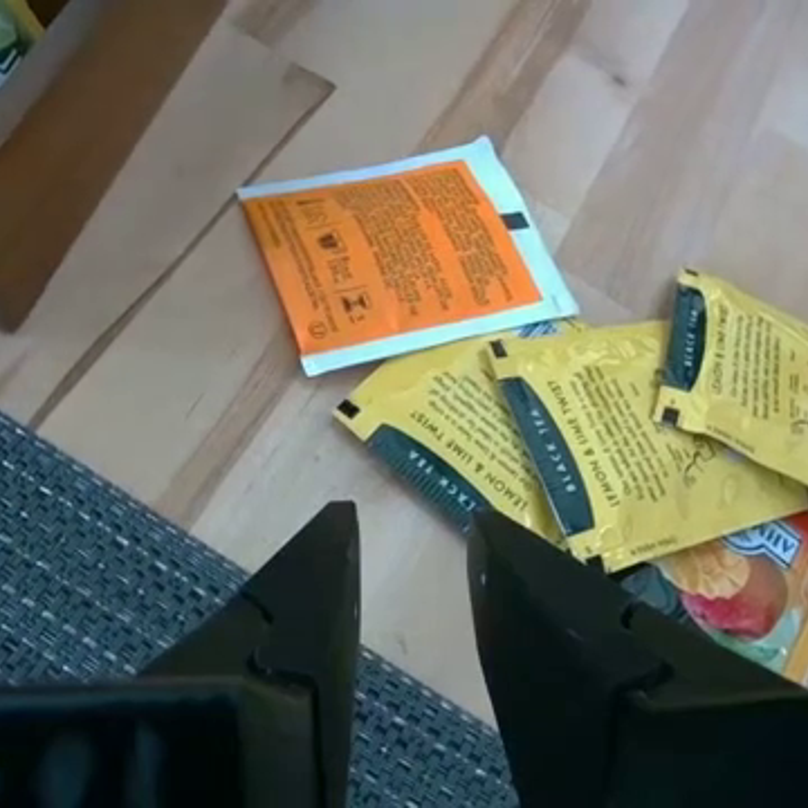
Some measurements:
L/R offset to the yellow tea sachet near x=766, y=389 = right 10.4 centimetres
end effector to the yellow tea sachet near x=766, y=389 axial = 9.5 centimetres
